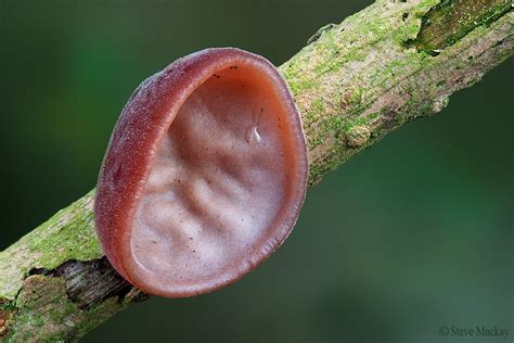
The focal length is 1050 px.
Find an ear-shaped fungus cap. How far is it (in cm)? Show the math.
Pixel: (201, 174)
Edges: (146, 291), (255, 56)
Size in the image = sqrt((255 - 146)^2 + (291 - 56)^2) = 259 px
True size: about 3.3 cm
Distance from the camera = focal length * true size / size in the image = 1050 * 3.3 / 259 = 13.4 cm
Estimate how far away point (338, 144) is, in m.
0.142
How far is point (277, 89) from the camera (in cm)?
13.1
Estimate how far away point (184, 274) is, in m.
0.132
